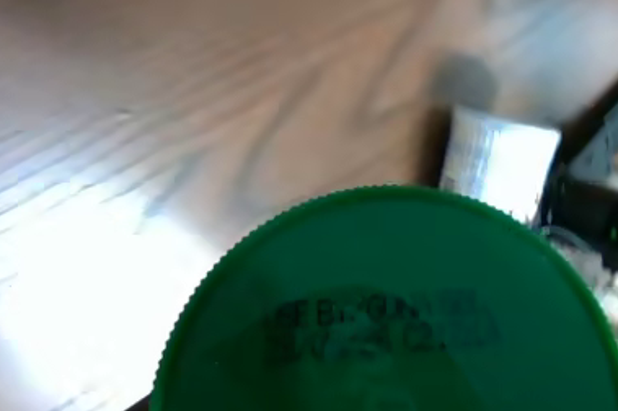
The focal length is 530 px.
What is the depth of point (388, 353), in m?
0.073
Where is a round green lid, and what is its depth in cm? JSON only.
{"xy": [392, 375], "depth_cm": 7.2}
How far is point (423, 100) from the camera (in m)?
0.382
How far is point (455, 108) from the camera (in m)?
0.408
